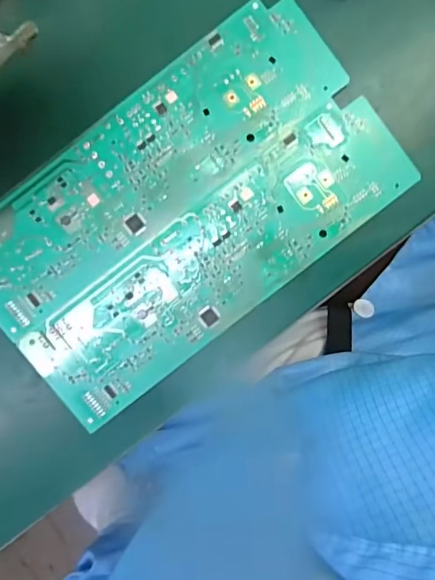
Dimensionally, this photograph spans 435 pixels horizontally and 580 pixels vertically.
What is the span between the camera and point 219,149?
1.081 ft

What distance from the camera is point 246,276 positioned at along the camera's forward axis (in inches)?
13.21

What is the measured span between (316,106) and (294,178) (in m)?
0.051

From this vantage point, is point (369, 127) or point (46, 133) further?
point (46, 133)

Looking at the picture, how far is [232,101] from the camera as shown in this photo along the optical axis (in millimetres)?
325

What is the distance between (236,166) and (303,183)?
4.8 centimetres

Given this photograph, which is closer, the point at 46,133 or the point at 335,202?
the point at 335,202

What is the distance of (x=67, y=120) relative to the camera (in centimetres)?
36.8

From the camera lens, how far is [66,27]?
33.9 cm

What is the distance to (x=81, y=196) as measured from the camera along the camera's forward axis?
1.109 ft

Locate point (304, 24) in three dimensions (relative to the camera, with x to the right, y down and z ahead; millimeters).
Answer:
(61, -178, 317)

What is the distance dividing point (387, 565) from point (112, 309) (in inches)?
8.97

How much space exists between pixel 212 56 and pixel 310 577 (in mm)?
308

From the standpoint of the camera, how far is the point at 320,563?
0.722 ft

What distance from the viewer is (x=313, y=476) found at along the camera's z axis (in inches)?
9.99

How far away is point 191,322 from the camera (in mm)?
341

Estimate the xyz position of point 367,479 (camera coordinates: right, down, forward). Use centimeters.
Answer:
(7.8, 9.6, 24.0)

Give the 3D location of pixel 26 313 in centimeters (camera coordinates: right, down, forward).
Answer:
(-12.7, 1.5, 34.7)

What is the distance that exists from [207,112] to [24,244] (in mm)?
153

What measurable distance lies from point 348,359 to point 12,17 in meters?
0.339
